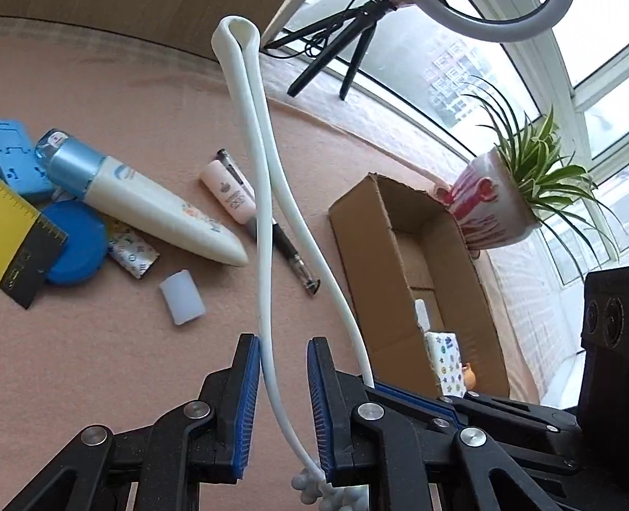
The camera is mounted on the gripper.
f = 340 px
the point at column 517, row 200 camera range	17.4 inches.
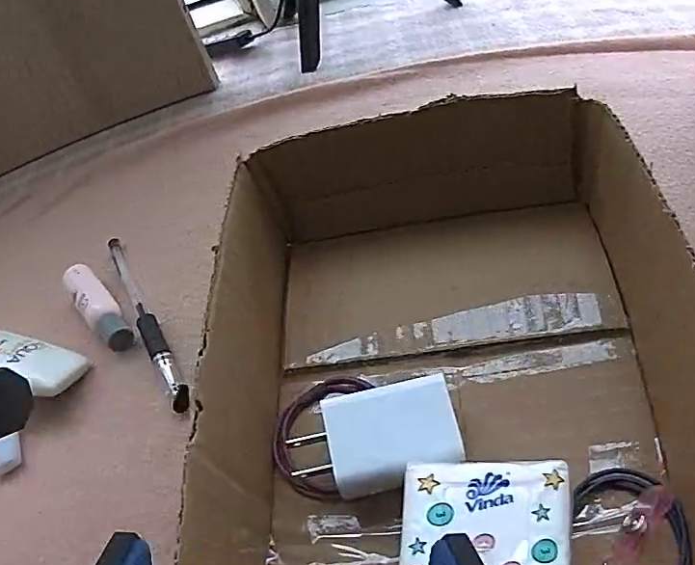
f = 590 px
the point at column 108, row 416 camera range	10.9 inches.
